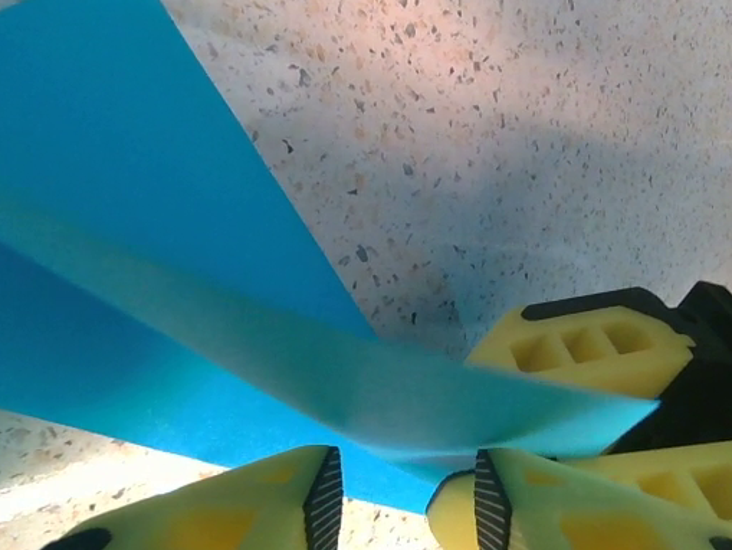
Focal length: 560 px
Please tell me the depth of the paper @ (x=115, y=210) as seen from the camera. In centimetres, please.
9.9 cm
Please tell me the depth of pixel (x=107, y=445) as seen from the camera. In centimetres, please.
10.8 cm
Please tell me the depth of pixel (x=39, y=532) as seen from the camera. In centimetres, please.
10.3 cm
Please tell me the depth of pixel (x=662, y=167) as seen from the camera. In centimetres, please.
27.3 cm
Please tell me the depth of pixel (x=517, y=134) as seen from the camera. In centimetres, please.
18.1 cm
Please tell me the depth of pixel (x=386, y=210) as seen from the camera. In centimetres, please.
14.6 cm
